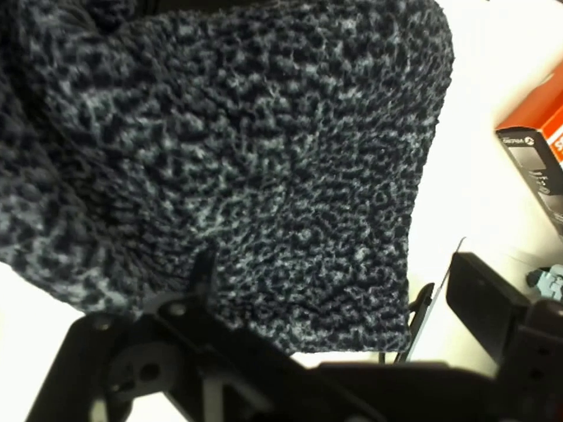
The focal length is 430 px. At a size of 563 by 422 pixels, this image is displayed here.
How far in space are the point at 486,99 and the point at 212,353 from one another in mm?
464

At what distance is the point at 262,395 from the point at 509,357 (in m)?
0.05

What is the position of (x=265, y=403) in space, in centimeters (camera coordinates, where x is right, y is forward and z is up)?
(-0.3, 8.0, -3.6)

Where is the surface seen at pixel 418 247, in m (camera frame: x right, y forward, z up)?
(0.147, 0.478, -0.039)

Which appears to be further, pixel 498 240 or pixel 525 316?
pixel 498 240

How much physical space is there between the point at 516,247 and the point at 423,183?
6.11 inches

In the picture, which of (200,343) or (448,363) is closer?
(200,343)

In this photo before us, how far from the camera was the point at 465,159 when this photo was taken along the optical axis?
1.556 ft

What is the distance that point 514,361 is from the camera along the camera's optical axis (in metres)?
0.09

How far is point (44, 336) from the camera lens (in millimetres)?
362

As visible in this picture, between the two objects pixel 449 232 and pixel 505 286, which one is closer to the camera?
pixel 505 286

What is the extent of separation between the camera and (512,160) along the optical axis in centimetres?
49.1

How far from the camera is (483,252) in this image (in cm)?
50.9

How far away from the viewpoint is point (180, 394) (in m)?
0.11

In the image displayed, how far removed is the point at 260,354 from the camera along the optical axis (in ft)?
0.30

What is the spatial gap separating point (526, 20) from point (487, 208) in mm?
199

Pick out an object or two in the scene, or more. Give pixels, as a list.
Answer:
- blanket [304, 176]

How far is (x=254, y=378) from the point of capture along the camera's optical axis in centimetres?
8.4
